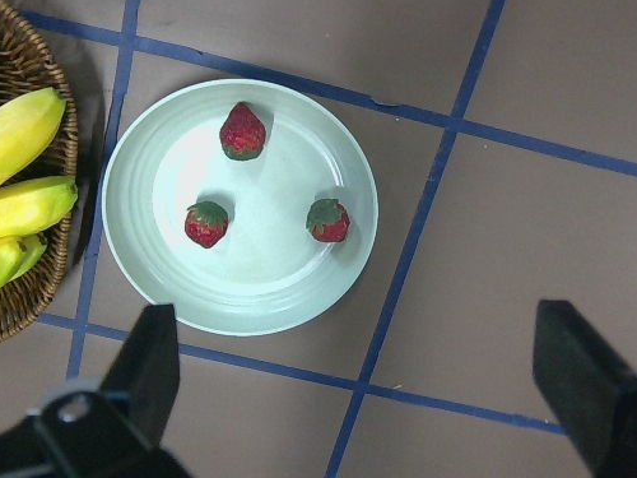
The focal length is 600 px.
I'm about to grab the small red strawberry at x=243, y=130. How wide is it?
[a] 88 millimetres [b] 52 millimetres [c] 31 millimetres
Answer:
[c] 31 millimetres
